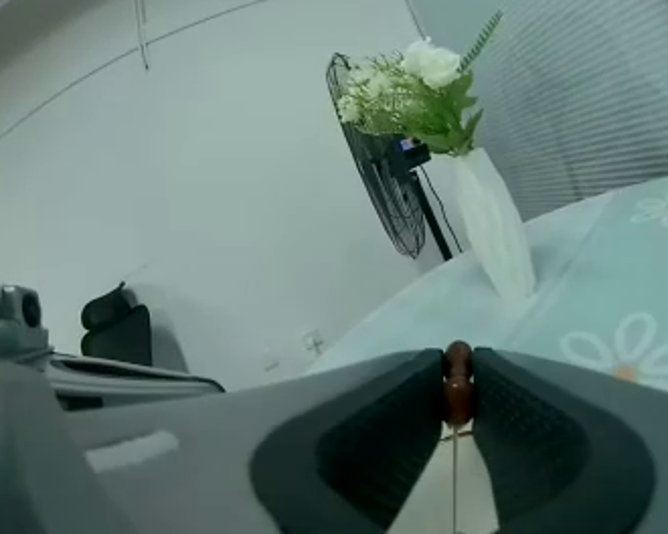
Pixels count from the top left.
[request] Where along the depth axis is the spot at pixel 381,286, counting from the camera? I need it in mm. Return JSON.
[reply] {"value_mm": 1674}
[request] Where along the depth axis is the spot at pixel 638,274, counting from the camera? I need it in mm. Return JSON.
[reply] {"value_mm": 242}
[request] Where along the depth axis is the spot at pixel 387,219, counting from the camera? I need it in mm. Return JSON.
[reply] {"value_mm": 1227}
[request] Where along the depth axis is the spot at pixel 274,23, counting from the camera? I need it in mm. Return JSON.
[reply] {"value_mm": 1395}
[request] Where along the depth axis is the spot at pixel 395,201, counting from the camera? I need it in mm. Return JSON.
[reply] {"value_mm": 1177}
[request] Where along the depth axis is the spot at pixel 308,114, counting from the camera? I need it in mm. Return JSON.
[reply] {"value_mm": 1481}
